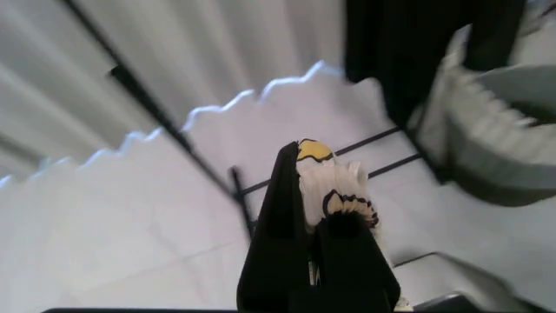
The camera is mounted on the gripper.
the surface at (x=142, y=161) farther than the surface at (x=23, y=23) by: 15 inches
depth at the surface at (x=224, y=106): 55 inches
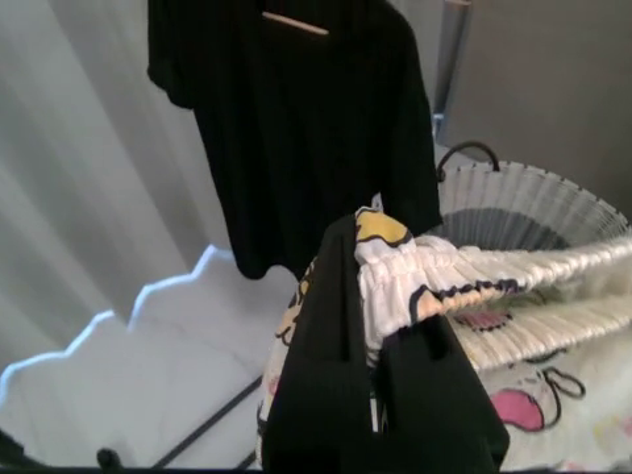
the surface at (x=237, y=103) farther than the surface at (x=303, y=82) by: 3 inches
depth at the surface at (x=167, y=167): 48 inches
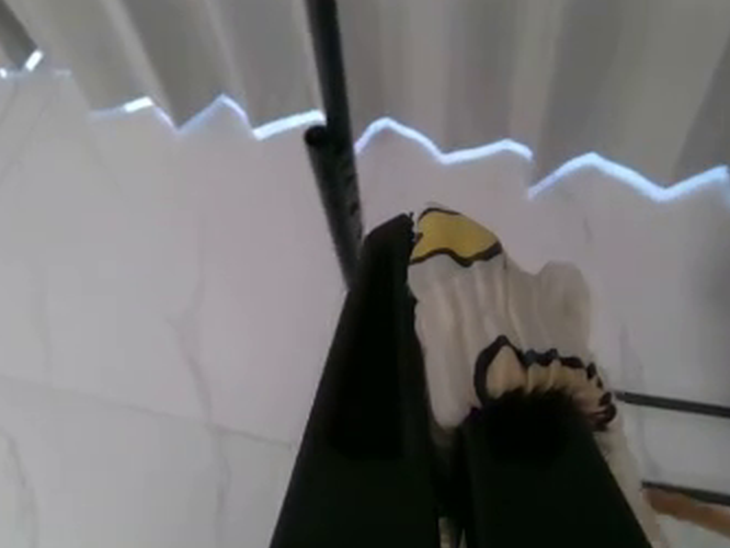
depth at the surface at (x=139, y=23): 54 inches
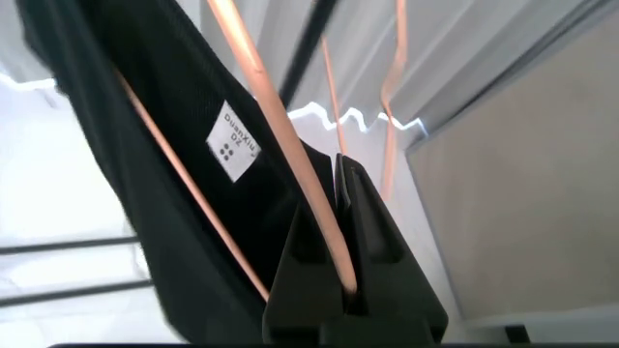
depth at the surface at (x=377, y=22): 37 inches
